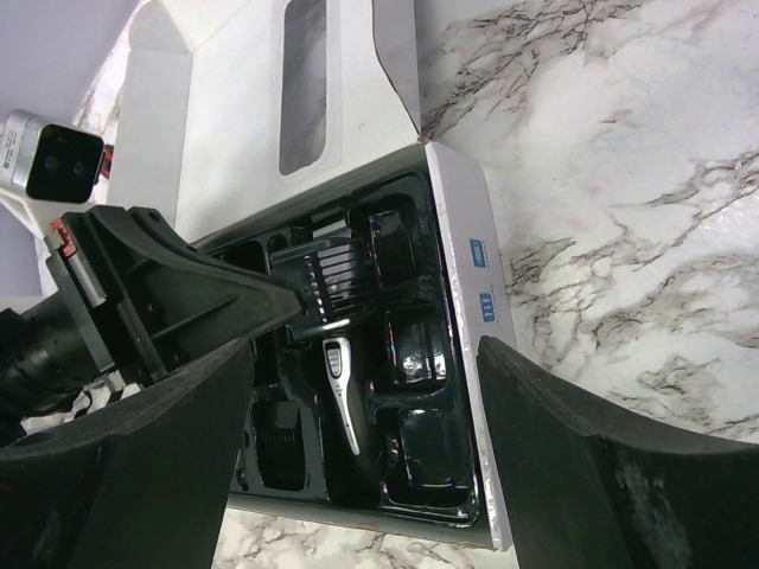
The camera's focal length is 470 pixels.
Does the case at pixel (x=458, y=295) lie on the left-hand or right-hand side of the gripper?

From what I can see, right.

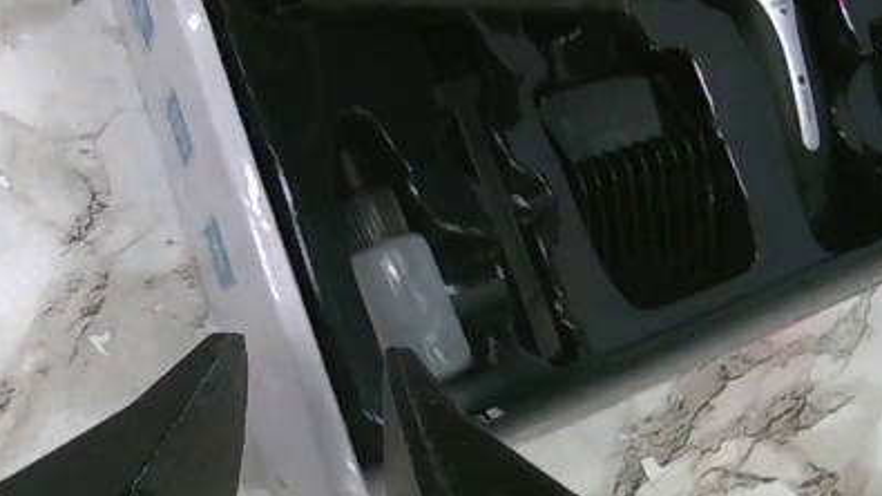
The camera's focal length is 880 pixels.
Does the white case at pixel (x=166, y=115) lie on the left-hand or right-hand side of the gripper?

From what I can see, left.

